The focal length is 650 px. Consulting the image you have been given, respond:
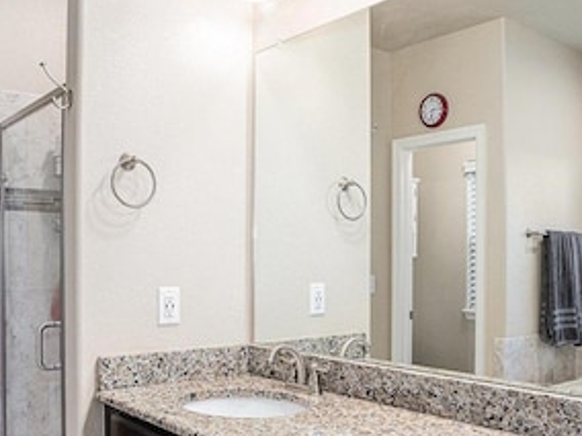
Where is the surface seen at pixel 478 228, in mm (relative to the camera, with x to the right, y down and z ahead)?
(481, 31, 1658)

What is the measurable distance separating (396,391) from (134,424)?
740 mm

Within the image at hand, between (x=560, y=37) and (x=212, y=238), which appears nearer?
(x=560, y=37)

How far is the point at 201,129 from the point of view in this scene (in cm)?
226

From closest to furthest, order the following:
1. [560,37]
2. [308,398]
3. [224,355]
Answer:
[560,37], [308,398], [224,355]

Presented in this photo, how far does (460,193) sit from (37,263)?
1678 millimetres

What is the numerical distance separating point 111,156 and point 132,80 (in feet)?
0.83

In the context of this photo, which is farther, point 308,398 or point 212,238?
point 212,238

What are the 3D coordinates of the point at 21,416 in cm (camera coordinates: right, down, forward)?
(-114, 85, 272)

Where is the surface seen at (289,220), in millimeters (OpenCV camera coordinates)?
(-1, 14, 2289)

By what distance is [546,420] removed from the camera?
142 cm

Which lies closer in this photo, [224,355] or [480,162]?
[480,162]

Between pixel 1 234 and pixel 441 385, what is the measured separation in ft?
7.02

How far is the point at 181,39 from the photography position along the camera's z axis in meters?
2.24

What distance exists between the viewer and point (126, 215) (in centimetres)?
207

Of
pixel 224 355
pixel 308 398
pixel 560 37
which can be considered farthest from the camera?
pixel 224 355

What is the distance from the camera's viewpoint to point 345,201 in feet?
6.93

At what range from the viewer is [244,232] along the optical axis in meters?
2.34

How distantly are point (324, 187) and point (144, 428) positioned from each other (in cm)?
96

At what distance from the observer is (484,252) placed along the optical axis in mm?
1639

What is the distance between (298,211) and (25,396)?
1.44 meters

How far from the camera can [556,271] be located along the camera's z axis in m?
1.48

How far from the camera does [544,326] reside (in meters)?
1.50
